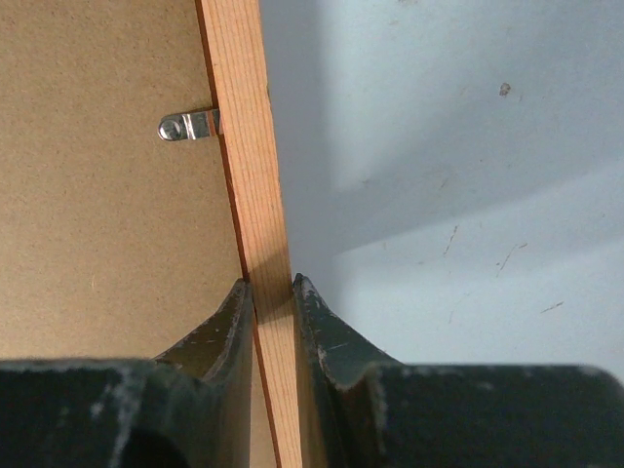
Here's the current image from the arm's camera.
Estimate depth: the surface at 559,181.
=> Around 16.8cm
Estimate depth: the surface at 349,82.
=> Around 13.4cm
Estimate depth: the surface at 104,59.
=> Around 11.0cm
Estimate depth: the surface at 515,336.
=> Around 20.0cm
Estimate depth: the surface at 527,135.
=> Around 15.6cm
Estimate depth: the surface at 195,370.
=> Around 7.0cm
